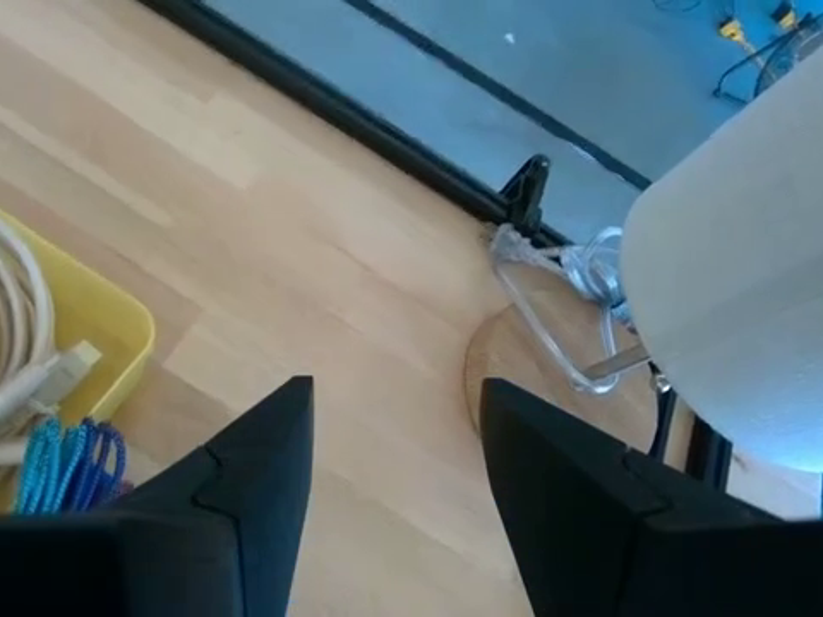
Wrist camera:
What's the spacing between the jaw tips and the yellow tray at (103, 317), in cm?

25.1 centimetres

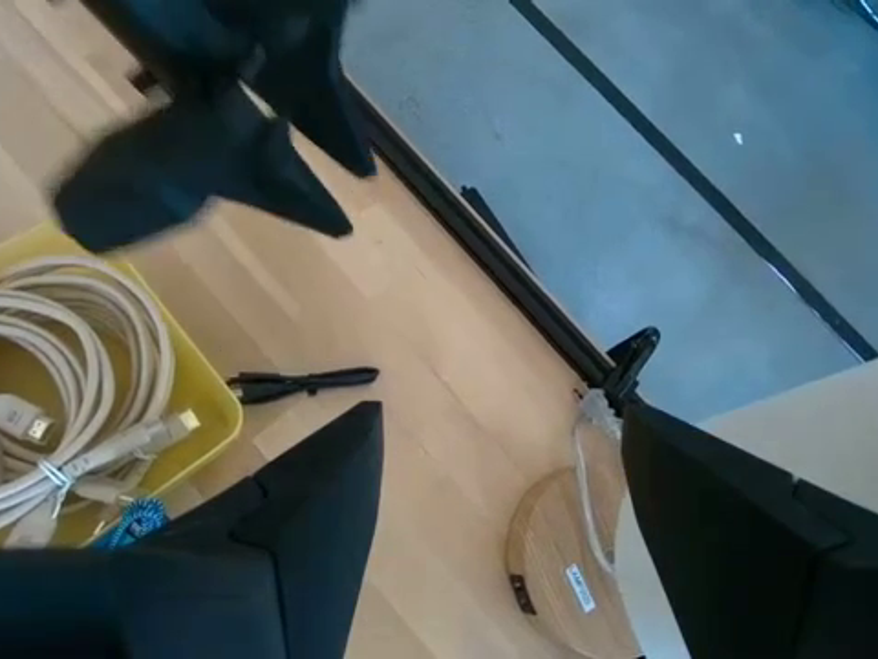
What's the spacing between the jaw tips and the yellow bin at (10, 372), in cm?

42.4 centimetres

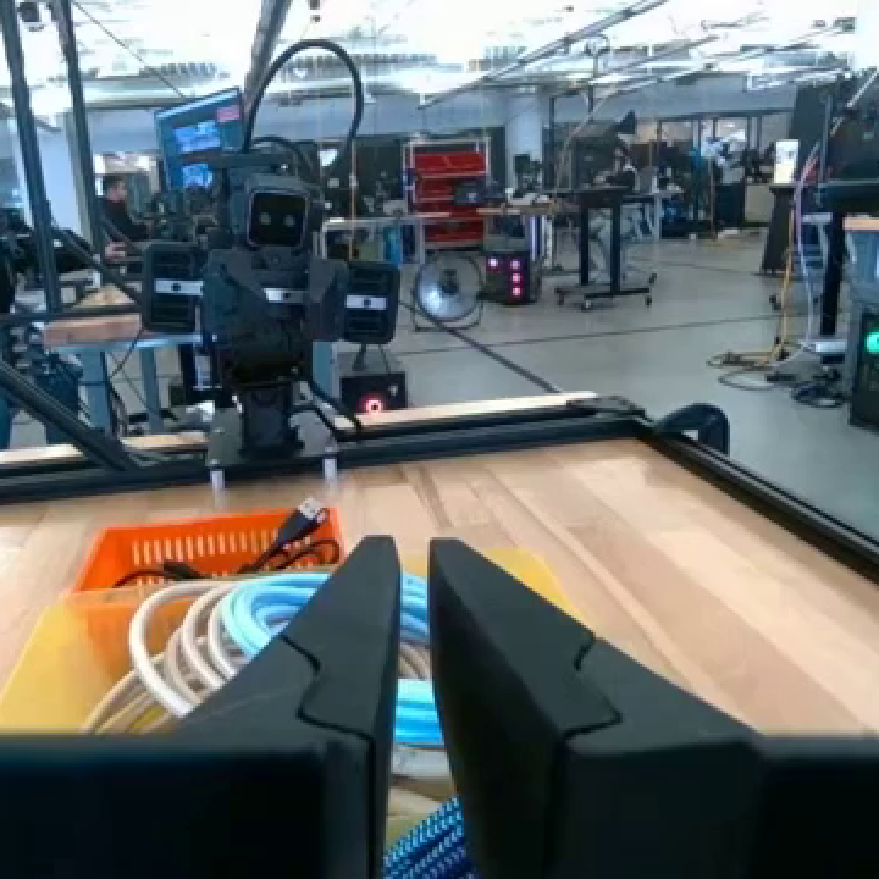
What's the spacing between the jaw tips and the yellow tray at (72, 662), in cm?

33.7 centimetres

